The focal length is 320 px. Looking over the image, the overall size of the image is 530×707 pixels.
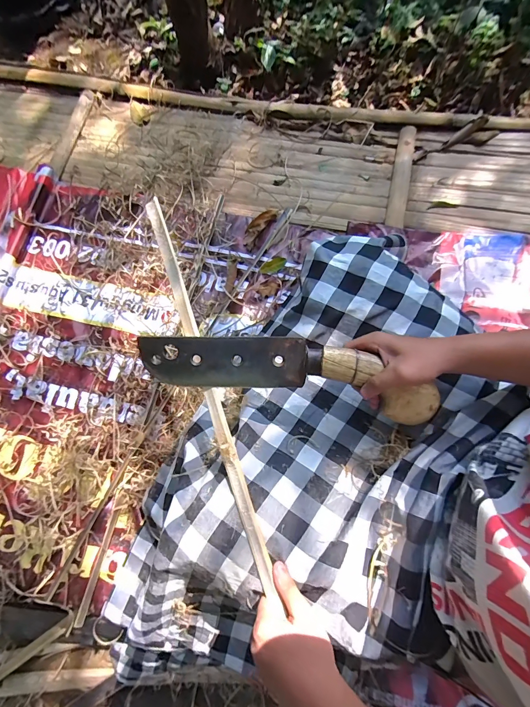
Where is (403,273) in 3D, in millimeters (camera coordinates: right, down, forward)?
(202, -116, 470)

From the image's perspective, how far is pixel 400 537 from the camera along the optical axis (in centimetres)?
38.6

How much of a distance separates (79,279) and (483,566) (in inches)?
33.05

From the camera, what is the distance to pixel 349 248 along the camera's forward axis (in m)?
0.495

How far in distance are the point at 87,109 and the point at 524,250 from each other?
3.781 ft

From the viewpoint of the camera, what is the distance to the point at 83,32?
1.747 metres

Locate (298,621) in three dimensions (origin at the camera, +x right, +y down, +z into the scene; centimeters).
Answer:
(3.6, 28.1, 34.0)

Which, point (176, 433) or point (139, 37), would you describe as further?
point (139, 37)

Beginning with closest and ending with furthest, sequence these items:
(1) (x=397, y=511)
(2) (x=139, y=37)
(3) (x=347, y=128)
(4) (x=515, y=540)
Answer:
(4) (x=515, y=540) → (1) (x=397, y=511) → (3) (x=347, y=128) → (2) (x=139, y=37)

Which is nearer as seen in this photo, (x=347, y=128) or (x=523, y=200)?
(x=523, y=200)

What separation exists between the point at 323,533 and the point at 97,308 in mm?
632

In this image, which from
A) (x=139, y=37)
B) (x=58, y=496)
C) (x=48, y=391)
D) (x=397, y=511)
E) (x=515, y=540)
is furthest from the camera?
(x=139, y=37)

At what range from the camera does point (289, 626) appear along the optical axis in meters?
0.334

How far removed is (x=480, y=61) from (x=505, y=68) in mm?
103

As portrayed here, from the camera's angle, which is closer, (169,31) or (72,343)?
(72,343)

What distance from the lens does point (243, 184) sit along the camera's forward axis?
2.556 feet

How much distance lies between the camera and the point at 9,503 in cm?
61.5

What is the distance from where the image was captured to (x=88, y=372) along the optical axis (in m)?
0.677

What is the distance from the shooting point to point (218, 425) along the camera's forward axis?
0.422m

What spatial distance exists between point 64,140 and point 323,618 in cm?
117.6

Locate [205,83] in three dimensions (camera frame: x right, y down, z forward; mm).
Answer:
(-279, -1260, 1506)

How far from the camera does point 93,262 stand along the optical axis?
2.436 feet

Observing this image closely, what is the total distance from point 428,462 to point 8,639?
4.076 feet
